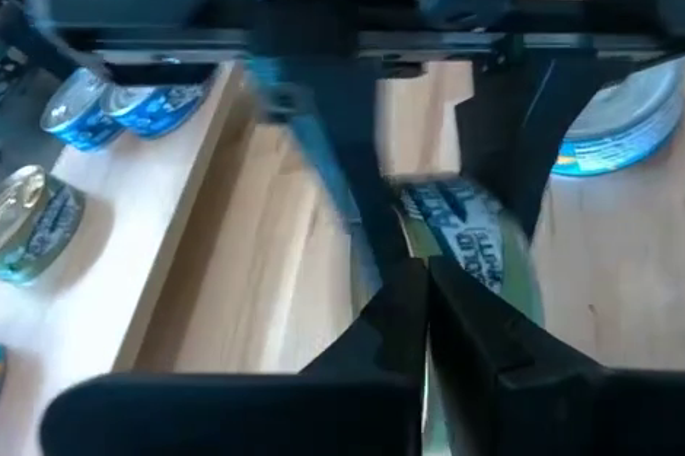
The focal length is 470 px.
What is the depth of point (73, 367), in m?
0.27
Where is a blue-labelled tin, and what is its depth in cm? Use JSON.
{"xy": [152, 108], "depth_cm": 34.2}
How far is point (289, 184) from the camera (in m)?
0.33
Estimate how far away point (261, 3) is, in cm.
10.6
